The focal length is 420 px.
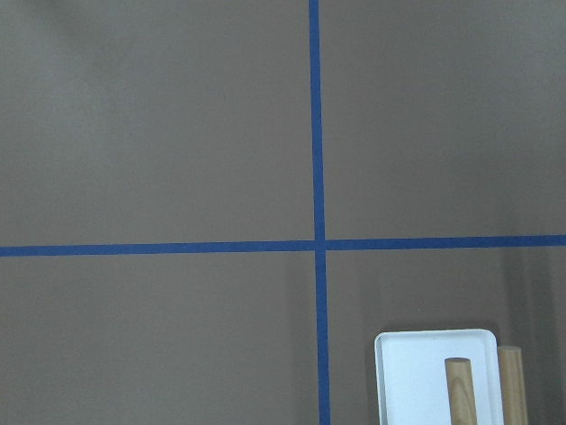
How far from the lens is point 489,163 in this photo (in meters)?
0.40

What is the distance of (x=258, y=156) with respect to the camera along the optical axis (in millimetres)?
418

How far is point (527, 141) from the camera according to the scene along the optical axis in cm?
39.9

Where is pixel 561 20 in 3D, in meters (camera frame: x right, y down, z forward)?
(0.276, -0.191, 0.413)

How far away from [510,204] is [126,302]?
0.38 meters

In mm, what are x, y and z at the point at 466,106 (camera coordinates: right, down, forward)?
(179, -103, 408)

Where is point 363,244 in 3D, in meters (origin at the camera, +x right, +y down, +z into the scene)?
(0.076, 0.030, 0.398)

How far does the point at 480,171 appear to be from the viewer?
398mm

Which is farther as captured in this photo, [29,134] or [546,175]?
[29,134]

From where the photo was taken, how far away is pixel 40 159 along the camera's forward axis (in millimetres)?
437

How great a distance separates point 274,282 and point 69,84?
303 millimetres

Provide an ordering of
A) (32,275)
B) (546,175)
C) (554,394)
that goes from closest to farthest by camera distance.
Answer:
(554,394) → (546,175) → (32,275)

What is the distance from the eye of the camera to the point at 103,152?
43.2 centimetres

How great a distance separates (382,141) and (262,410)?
0.911 feet

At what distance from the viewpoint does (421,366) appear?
0.38m

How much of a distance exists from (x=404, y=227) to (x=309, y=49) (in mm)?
205

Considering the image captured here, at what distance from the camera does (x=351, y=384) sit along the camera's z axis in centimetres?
38.1

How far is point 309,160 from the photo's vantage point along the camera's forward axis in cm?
41.3

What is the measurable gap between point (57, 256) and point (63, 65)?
205 mm

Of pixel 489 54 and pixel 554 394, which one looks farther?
pixel 489 54

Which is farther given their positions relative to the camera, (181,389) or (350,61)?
(350,61)

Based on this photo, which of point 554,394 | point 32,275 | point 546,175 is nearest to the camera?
point 554,394

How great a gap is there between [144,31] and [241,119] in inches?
5.79
